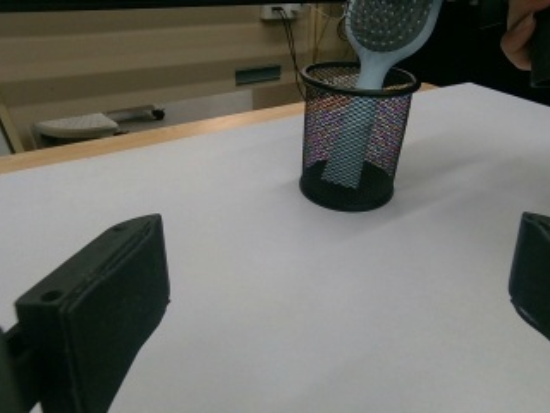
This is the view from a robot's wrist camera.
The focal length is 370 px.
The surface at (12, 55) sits 112.8 centimetres from the camera.
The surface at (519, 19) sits 24.8 centimetres from the camera.
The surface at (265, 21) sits 142.5 centimetres from the camera.
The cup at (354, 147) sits 27.3 centimetres from the camera.
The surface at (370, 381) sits 17.7 centimetres from the camera.
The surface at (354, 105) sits 25.4 centimetres from the camera.
